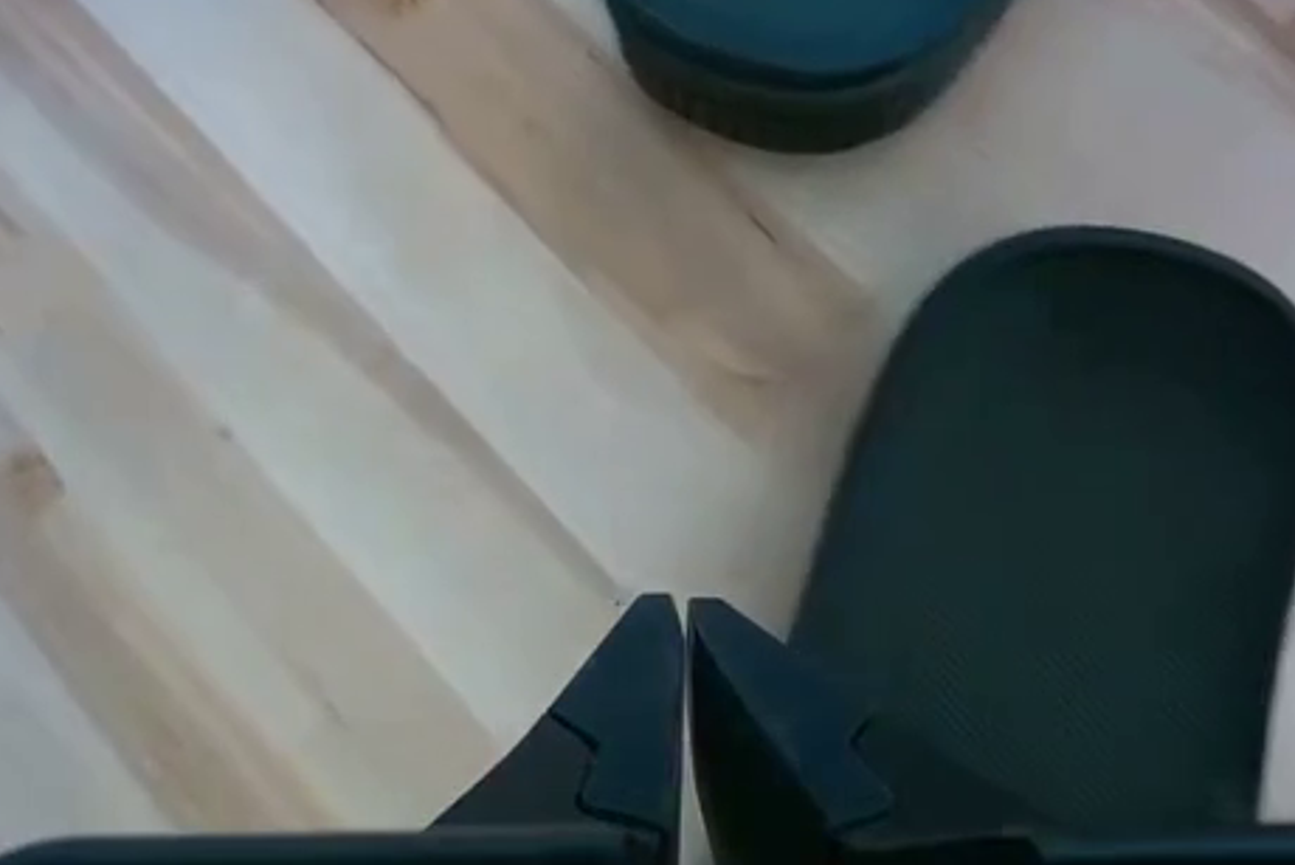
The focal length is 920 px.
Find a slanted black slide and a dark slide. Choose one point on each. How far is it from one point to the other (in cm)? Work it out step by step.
Slanted black slide: at (798, 60), depth ≈ 18.6 cm
Dark slide: at (1065, 536), depth ≈ 17.9 cm
Gap across the image ≈ 10.9 cm
Depth gap = 18.6 − 17.9 = 0.7 cm
Straight-line distance = √(gap across the image² + depth gap²) = √(10.9² + 0.7²) = 10.9 cm
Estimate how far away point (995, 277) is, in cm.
18.4
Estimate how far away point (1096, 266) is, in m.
0.180
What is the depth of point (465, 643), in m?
0.218
